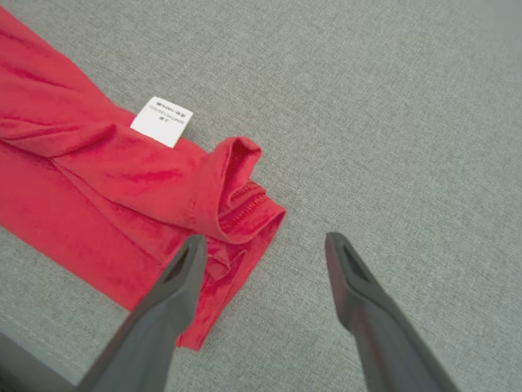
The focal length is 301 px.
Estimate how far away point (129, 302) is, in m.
0.176
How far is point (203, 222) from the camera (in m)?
0.144
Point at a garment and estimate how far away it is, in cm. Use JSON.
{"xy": [17, 121], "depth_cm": 16.5}
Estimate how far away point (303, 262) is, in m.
0.191
